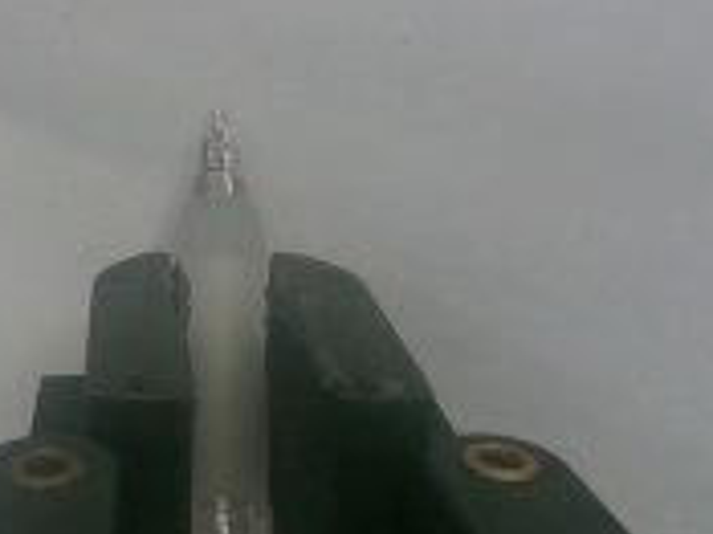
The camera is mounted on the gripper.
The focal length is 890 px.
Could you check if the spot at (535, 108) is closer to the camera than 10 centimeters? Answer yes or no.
no

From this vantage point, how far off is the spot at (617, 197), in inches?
It's about 5 inches away.

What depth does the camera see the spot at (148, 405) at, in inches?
3 inches.

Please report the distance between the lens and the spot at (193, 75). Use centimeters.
13 centimeters.

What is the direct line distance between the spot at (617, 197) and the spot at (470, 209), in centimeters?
Roughly 2 centimeters in a straight line.

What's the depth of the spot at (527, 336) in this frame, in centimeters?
Looks like 12 centimeters.

